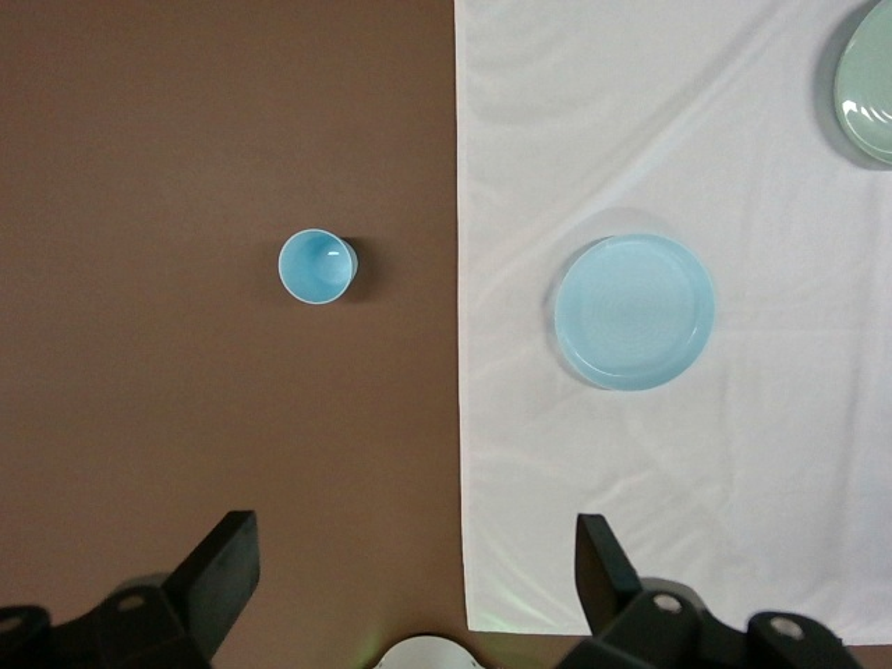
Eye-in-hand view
Looking at the picture, what's the actual width of the blue plate at column 634, row 311?
Answer: roughly 18.9 cm
What depth does the camera see the blue plate at column 634, row 311 at?
Answer: roughly 63.1 cm
